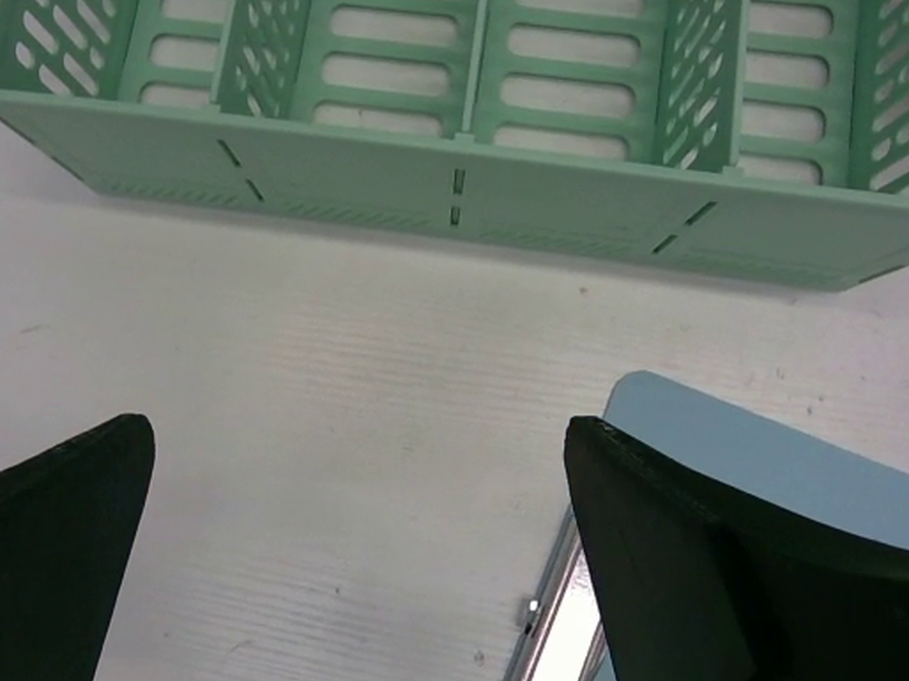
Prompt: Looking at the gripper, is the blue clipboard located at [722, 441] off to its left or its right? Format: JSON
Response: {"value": "right"}

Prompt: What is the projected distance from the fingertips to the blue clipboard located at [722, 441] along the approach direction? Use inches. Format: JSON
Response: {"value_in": 2.6}

